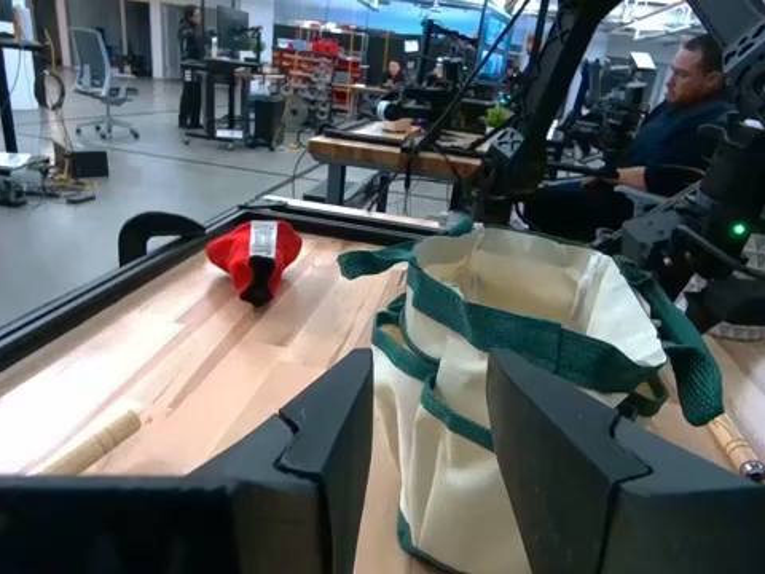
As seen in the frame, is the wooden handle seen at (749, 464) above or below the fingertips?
The wooden handle seen at (749, 464) appears below the fingertips in the frame.
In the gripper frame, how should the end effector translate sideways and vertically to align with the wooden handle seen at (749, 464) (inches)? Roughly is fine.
It's 10 in right and 7 in down.
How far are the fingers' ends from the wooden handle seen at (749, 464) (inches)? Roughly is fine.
That's about 15 in.
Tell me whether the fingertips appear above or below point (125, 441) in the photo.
In the photo, the fingertips are above point (125, 441).
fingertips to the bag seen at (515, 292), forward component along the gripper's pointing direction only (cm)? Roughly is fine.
24 cm along the approach axis.
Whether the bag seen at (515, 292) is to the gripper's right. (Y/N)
Y
